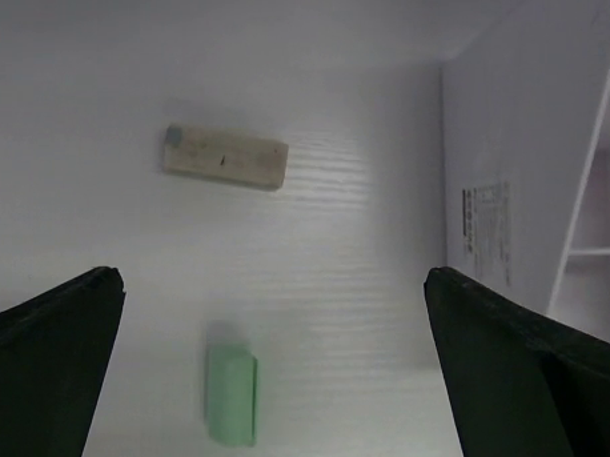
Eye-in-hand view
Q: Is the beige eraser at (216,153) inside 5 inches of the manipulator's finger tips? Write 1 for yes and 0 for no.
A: 1
